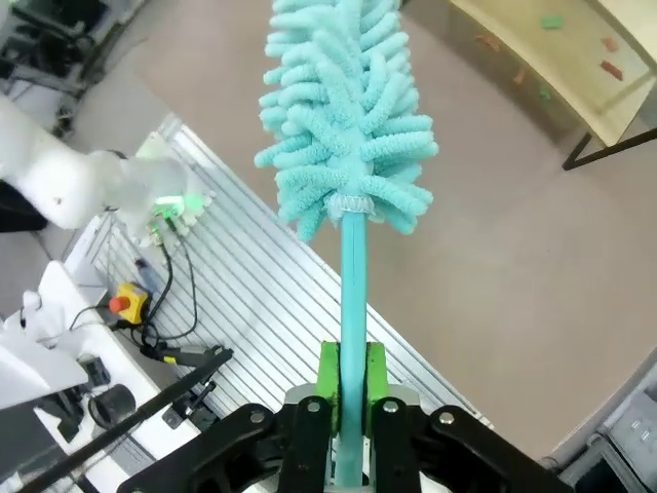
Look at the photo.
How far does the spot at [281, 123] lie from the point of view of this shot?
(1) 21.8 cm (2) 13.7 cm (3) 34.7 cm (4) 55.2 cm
2
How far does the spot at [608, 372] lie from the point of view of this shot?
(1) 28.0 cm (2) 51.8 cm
2
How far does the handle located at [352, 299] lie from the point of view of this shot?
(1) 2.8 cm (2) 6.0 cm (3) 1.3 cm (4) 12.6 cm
4
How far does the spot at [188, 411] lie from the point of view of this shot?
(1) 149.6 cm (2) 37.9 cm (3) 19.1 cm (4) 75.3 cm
4
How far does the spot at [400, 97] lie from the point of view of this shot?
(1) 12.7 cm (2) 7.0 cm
1
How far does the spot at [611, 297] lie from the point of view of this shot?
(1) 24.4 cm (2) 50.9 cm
2
